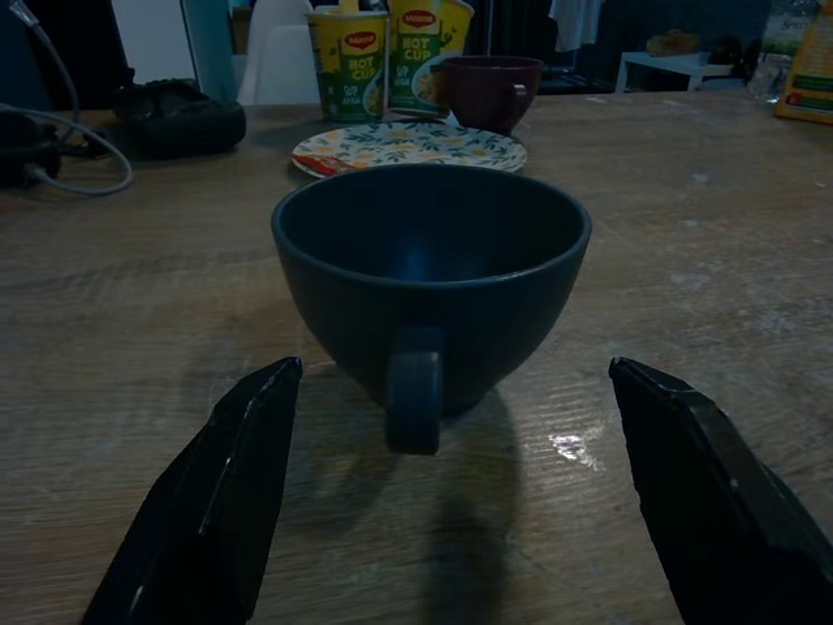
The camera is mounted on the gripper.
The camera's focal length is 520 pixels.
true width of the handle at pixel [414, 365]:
0.012 metres
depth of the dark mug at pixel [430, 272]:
0.212 metres
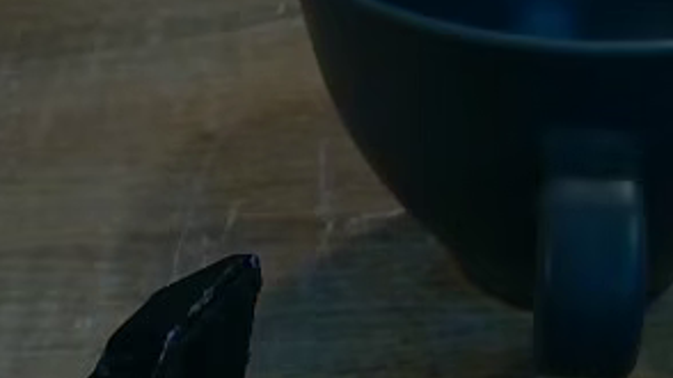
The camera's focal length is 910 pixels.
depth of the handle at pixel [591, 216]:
0.104 metres
